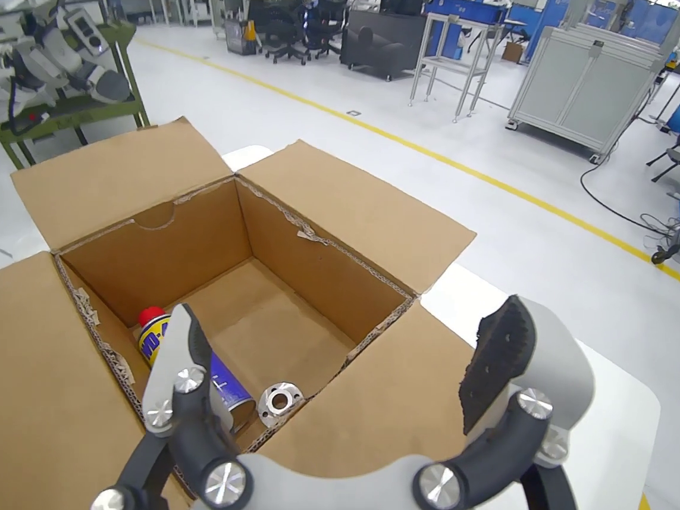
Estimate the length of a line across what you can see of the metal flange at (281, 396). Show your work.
Actual span: about 5.3 cm
Endpoints: (260, 418), (293, 384)
Span in pixels = sqrt((293 - 260)^2 + (418 - 384)^2) = 47 px
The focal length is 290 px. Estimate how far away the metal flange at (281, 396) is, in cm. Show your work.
Distance = focal length * actual span / span in pixels = 290 * 5.3 / 47 = 32.7 cm
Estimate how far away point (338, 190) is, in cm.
36.1
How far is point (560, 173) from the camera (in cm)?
227.6
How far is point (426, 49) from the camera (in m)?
3.01
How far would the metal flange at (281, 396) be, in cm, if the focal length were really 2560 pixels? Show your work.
Distance = focal length * actual span / span in pixels = 2560 * 5.3 / 47 = 288.7 cm
